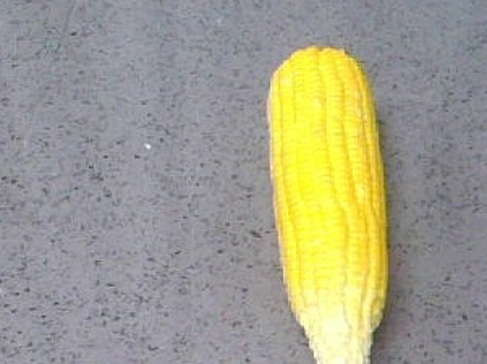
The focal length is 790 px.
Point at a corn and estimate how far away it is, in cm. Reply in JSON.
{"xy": [326, 151], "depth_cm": 34.2}
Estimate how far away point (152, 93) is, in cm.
43.7
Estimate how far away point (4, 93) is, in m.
0.435
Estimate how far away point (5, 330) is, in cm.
33.5
